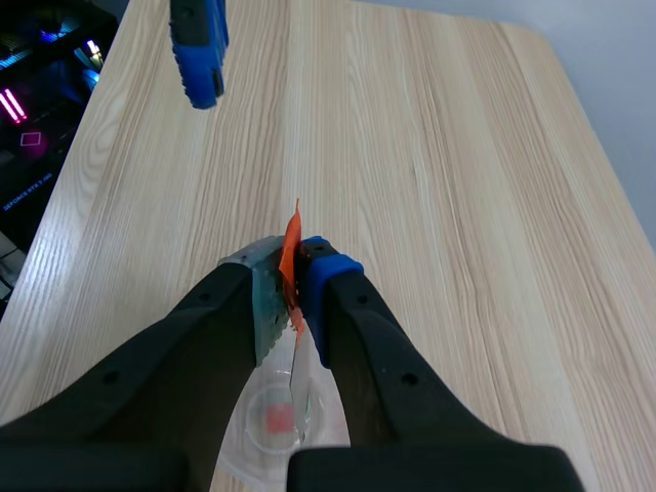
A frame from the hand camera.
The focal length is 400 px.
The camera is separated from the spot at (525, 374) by 34 centimetres.
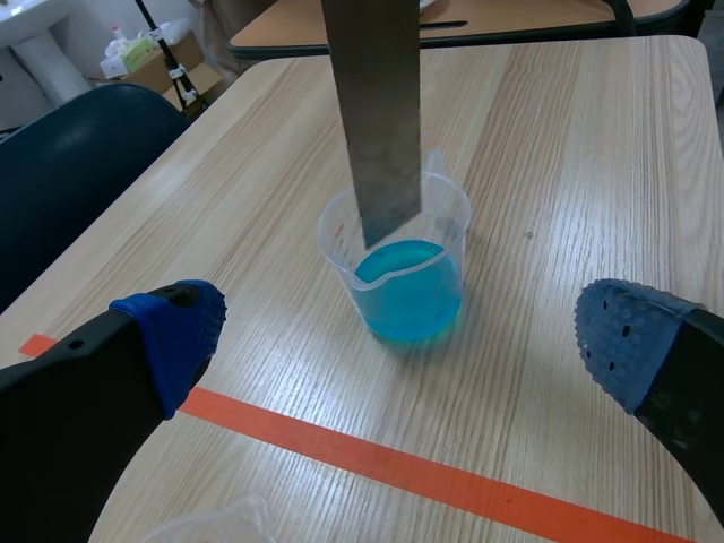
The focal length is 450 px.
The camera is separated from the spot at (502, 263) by 34 centimetres.
